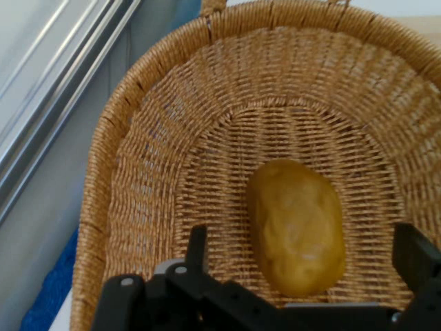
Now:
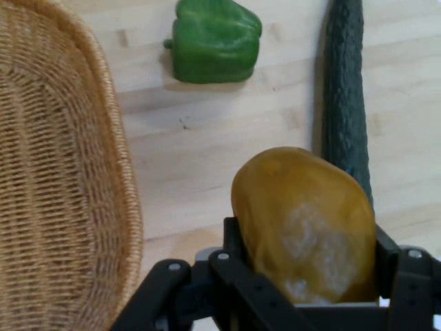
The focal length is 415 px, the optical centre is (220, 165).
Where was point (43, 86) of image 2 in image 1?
[363, 136]
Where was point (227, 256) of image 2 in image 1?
on the gripper
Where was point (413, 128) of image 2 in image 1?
out of view
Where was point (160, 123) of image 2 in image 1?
out of view
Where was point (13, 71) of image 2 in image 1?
[329, 113]
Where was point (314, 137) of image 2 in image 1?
out of view
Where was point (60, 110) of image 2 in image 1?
[381, 166]
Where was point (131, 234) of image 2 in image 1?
out of view
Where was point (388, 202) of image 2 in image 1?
out of view
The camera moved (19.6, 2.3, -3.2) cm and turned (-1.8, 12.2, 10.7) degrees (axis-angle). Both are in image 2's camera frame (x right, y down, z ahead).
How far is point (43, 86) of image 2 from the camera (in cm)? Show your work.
In image 1: (363, 136)
Lens distortion: small
With the camera's turn undone = (363, 136) rotated by (1.8, -12.2, -10.7) degrees = (262, 108)
Parallax in x = 262 - 43 = 219 px
Pixels from centre = 262 - 220 = 42 px
Depth = (focal length · move right - pixels from centre · move ahead) / parallax = (415 · 19.6 - 42 · (-3.2)) / 219 = (8134 - (-134.4)) / 219 = 8268.4 / 219 = 37.8 cm
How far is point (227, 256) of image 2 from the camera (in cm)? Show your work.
In image 1: it moves with the camera, so can't triangulate
Depth by eye ≈ 13.4 cm
